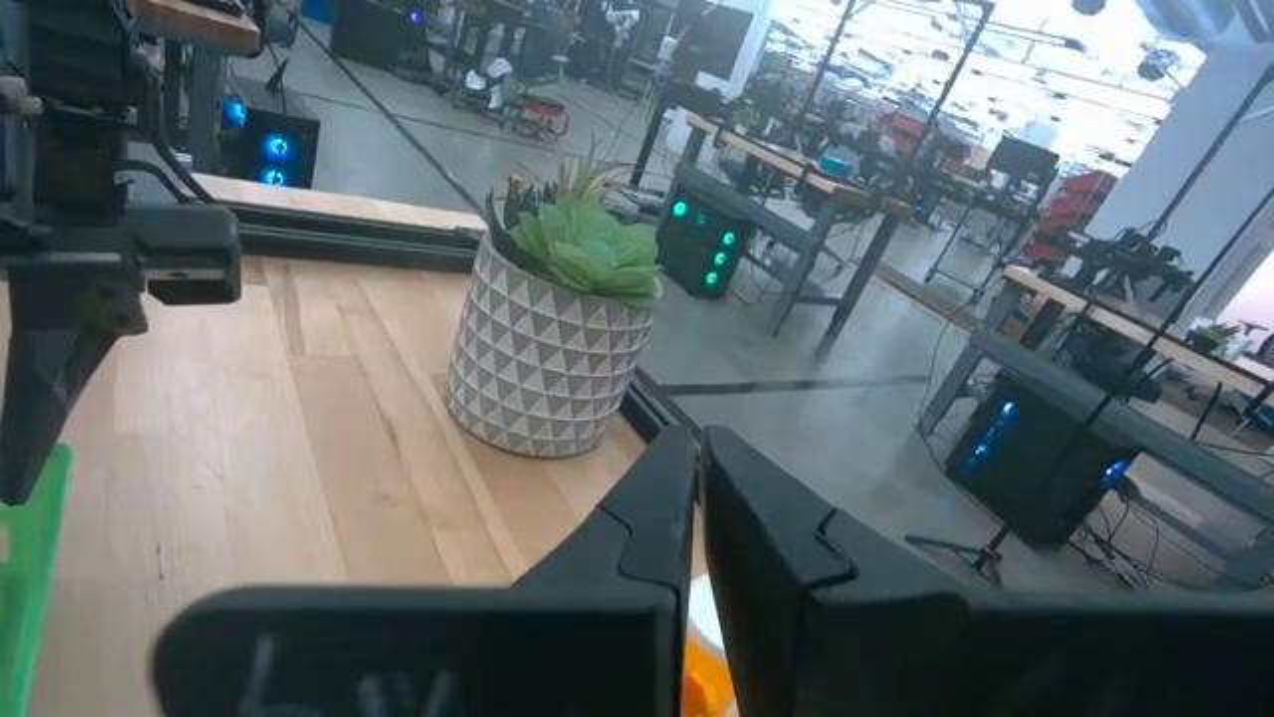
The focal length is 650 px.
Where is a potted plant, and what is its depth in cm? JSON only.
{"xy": [564, 289], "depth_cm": 39.9}
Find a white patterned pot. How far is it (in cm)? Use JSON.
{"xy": [550, 341], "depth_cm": 41.1}
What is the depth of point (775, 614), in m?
0.064
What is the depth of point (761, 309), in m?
3.958
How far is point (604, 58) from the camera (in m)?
4.280
